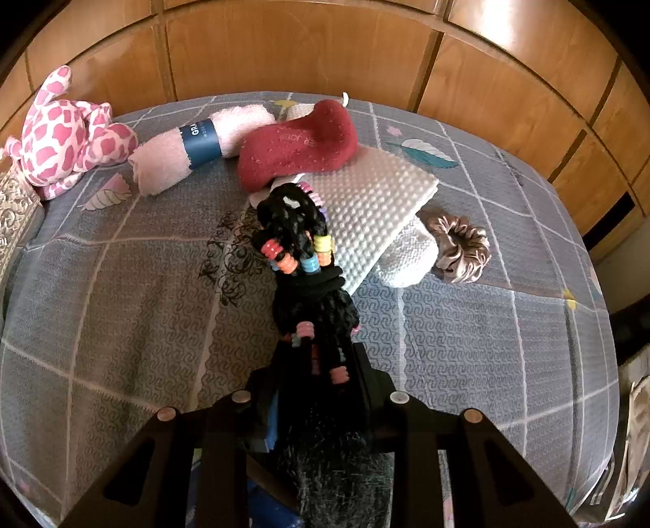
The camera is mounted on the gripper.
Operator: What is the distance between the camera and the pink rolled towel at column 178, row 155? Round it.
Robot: 15cm from the camera.
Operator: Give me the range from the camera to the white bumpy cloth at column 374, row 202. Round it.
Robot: The camera is 11cm from the white bumpy cloth at column 374, row 202.
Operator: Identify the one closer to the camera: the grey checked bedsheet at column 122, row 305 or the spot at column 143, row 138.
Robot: The grey checked bedsheet at column 122, row 305, I think.
